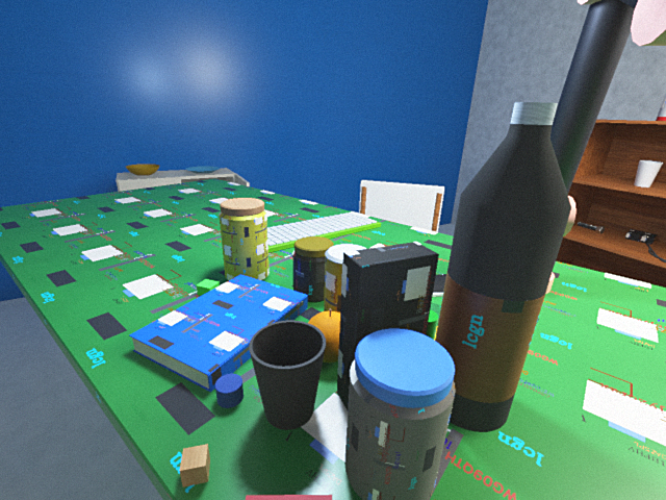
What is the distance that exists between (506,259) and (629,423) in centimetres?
26.4

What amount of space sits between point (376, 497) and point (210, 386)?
212 mm

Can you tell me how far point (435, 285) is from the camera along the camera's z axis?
622mm

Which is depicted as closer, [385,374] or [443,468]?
[385,374]

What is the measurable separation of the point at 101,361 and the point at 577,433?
0.551 m

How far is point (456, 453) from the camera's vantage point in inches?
12.67

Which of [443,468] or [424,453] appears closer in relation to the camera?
[424,453]

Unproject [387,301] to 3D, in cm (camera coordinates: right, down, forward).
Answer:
(5.2, 4.9, 31.8)

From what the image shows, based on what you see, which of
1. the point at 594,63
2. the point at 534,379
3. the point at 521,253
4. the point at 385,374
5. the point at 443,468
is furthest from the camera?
the point at 594,63

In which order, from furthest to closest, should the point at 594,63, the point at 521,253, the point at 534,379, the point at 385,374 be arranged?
the point at 594,63
the point at 534,379
the point at 521,253
the point at 385,374

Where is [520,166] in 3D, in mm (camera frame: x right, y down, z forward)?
(148, -66, 264)

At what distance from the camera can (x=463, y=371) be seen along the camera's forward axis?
327 millimetres

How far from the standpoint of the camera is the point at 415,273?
319 mm

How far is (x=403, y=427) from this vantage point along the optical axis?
0.759 ft

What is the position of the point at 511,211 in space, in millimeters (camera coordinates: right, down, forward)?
(139, -30, 262)

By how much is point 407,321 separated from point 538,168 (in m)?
0.178

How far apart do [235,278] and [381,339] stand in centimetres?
37.8

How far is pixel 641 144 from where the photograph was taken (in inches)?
55.75

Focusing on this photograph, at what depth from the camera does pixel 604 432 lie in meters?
0.348

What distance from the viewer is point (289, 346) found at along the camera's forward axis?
1.216ft

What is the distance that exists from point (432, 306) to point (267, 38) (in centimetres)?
251.6

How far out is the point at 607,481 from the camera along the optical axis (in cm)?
30.1

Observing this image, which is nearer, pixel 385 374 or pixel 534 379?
pixel 385 374
